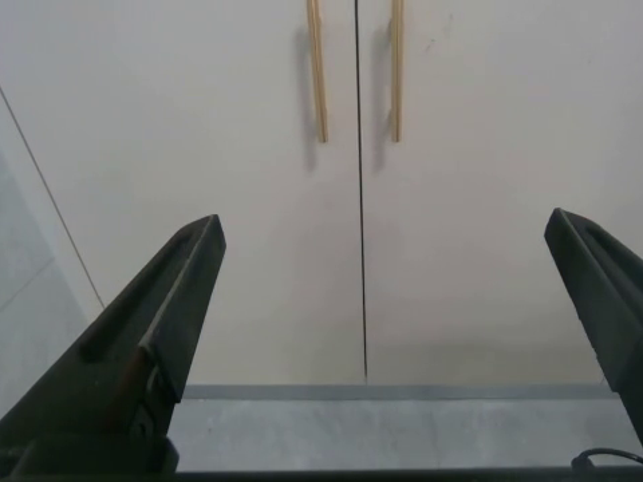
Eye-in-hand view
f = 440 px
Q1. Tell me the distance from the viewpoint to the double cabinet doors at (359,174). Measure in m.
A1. 0.532 m.

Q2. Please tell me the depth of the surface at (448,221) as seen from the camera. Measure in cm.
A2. 55.7 cm.

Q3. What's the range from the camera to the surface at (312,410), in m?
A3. 0.819 m.

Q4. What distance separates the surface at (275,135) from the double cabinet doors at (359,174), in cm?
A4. 11.0 cm.

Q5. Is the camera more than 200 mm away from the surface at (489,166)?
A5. Yes.

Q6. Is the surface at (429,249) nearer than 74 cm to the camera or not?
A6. Yes.

